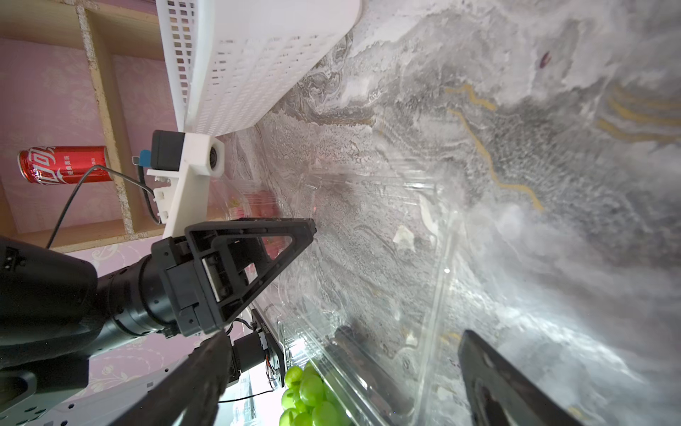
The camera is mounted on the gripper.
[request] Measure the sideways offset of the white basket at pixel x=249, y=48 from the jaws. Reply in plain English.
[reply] 6.3 centimetres to the left to line up with the white basket at pixel x=249, y=48.
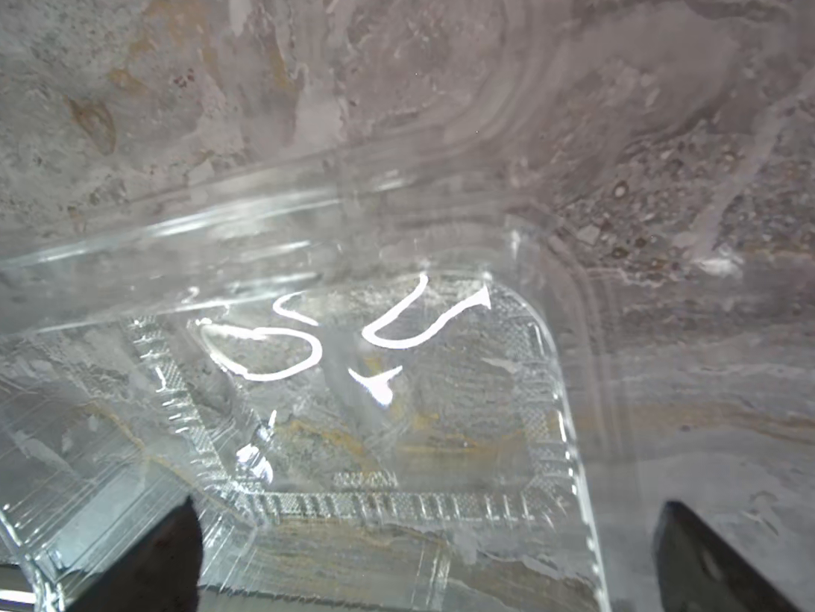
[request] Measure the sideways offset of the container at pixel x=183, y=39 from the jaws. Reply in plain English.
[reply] 6.5 centimetres to the left to line up with the container.
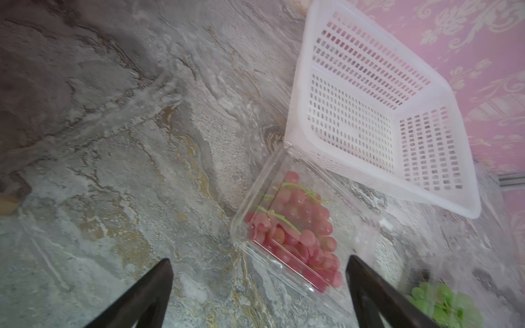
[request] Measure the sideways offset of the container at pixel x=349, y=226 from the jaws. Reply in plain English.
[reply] 15.0 centimetres to the right to line up with the container at pixel x=349, y=226.
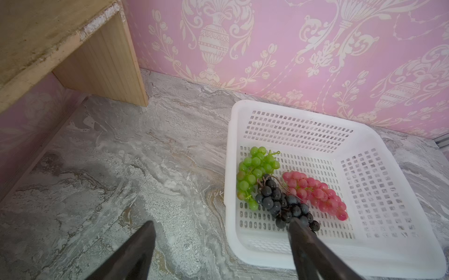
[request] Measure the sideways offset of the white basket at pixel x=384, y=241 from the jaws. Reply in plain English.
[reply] 30.9 centimetres to the right to line up with the white basket.
